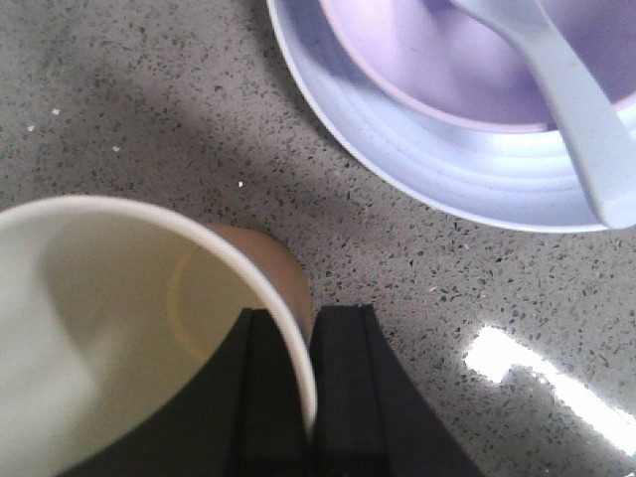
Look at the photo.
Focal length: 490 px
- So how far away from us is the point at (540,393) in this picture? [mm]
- I'd estimate 227 millimeters.
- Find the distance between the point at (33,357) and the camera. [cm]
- Approximately 12.9 centimeters.
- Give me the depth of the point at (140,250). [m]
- Approximately 0.158 meters.
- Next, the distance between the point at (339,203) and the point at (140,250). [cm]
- approx 10.3 centimeters
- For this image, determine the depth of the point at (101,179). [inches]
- 9.5 inches, roughly.
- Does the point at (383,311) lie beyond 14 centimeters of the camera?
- yep
